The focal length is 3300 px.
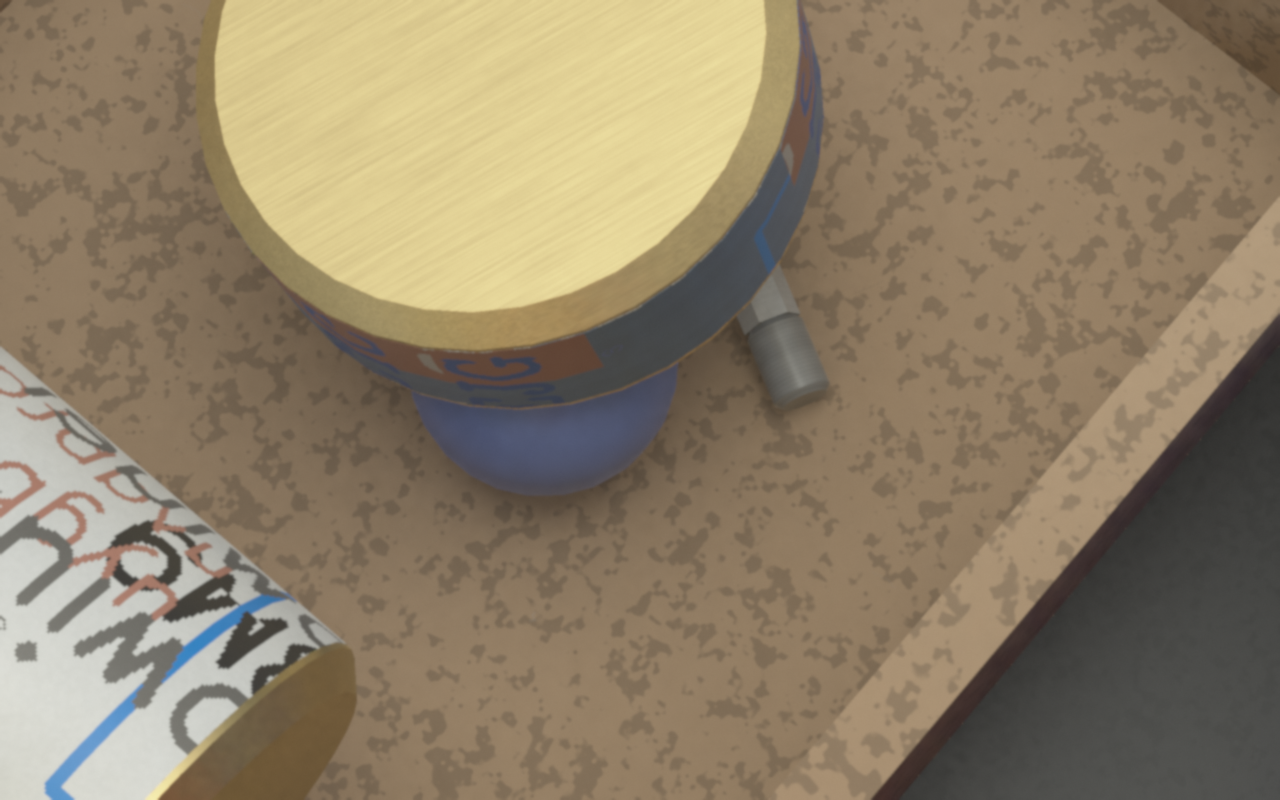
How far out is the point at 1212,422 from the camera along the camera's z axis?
0.508m

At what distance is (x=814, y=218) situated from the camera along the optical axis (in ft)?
1.709

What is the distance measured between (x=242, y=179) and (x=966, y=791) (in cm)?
14.7

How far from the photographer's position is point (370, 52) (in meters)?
0.453

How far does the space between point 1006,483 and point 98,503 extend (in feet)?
0.526

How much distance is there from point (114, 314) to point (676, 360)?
10.3 cm

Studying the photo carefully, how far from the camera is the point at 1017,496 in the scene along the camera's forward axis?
1.670 ft

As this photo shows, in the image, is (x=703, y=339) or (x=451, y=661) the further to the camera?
(x=451, y=661)

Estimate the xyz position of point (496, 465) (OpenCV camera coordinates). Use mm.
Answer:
(-21, 10, 483)

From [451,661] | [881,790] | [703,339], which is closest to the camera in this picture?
[881,790]

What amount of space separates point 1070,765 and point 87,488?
0.170m

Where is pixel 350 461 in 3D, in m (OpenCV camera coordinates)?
(-0.045, 0.010, 0.511)

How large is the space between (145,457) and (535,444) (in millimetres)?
70

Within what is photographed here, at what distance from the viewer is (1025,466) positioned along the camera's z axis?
1.674 ft

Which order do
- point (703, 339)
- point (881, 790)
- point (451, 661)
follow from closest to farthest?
point (881, 790), point (703, 339), point (451, 661)

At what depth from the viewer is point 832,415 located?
51.3 centimetres

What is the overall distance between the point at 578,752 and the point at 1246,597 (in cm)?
10.6

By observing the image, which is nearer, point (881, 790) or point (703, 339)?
point (881, 790)

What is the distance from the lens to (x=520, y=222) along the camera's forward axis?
17.38 inches

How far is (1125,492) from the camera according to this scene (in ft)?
1.428

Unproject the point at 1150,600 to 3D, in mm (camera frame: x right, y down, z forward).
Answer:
(79, 31, 510)

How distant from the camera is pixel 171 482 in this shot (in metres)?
0.510
